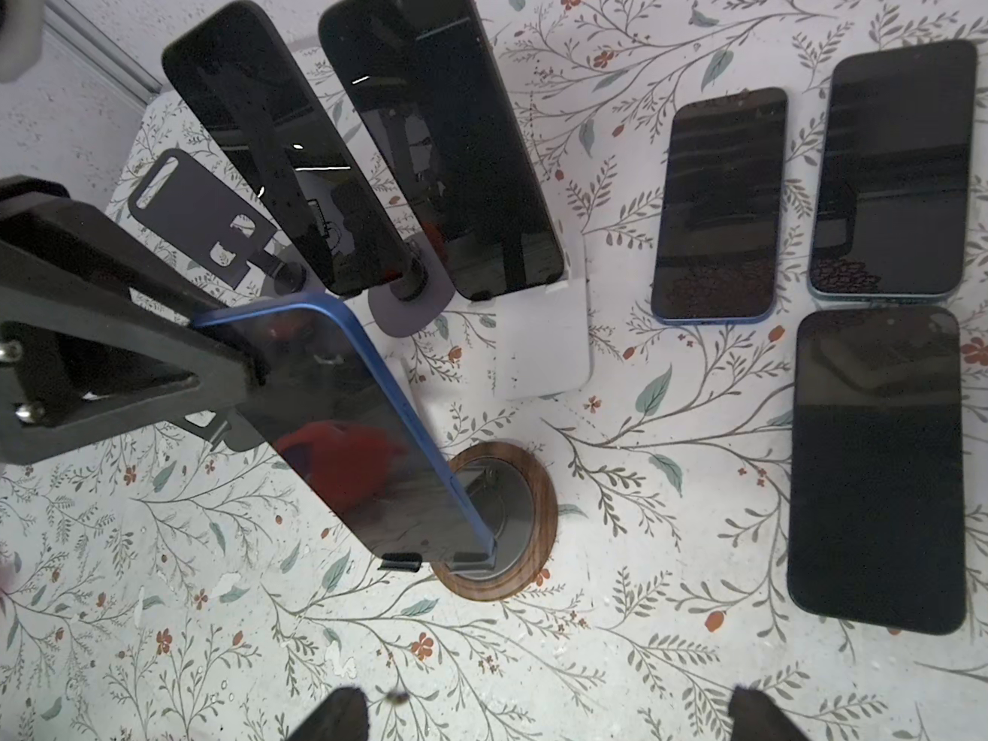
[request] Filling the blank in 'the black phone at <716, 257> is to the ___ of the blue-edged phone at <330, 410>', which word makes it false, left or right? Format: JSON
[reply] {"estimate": "left"}
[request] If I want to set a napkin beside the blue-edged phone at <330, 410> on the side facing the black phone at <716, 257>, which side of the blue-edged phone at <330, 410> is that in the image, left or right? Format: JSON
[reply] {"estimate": "right"}
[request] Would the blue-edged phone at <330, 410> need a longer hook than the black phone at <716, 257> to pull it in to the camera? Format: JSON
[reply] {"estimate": "no"}
